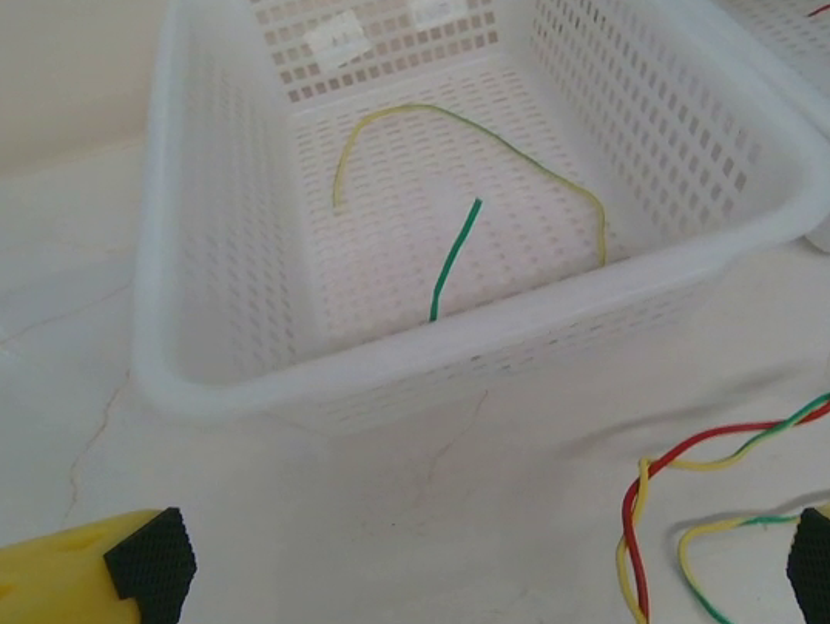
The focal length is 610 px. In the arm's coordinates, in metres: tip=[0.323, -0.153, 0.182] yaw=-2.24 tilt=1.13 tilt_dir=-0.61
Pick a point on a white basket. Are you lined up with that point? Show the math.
White basket: at (281, 301)
Spot straight below the gripper: below the image
Error right in the image ≈ -0.122 m
Error up in the image ≈ 0.172 m
Image right, in the arm's axes = (cos(yaw), sin(yaw)) = (cos(-2.24), sin(-2.24)) = (-0.620, -0.784)
Image up, in the arm's axes = (-sin(yaw), cos(yaw)) = (0.784, -0.620)
Move = error right · image right + error up · image up = -0.122 · (-0.620, -0.784) + 0.172 · (0.784, -0.620) = (0.210, -0.011) m
Goal = tip + move = (0.323, -0.153) + (0.210, -0.011) = (0.533, -0.164) m
Length of the move = √(0.210² + (-0.011)²) = 0.210 m
Lined up (within 0.02 m)? 0.210 ≥ 0.02, so no
